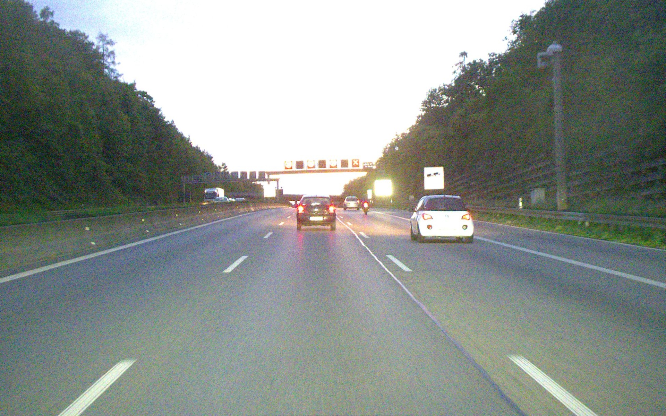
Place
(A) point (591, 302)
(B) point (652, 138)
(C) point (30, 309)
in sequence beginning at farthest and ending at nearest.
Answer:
1. (B) point (652, 138)
2. (A) point (591, 302)
3. (C) point (30, 309)

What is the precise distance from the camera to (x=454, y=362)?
10601 mm

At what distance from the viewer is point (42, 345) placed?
11.8 metres

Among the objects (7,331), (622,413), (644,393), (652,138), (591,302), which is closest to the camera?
(622,413)

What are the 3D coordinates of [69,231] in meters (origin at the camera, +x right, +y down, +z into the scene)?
(-6.25, 0.66, 28.48)

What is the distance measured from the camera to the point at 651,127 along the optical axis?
2149 inches

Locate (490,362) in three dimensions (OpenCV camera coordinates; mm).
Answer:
(1435, 1412, 10660)

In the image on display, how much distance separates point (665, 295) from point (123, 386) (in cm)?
1045

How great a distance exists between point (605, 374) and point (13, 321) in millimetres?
7293

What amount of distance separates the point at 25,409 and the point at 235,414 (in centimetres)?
154

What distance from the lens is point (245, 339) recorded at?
40.3 ft

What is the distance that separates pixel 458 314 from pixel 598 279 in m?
6.38

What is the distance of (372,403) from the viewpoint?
28.2 feet

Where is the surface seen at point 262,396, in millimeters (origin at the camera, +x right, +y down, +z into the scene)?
(-512, 1441, 8926)

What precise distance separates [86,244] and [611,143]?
37004mm

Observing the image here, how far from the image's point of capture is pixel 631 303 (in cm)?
1628

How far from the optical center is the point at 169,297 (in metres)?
17.0

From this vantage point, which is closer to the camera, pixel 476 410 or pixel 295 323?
pixel 476 410

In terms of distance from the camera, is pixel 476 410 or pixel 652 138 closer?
pixel 476 410

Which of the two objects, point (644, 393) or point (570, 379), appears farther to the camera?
point (570, 379)

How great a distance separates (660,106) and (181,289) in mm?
38260

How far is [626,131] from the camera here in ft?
194

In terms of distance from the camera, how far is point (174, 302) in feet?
53.8
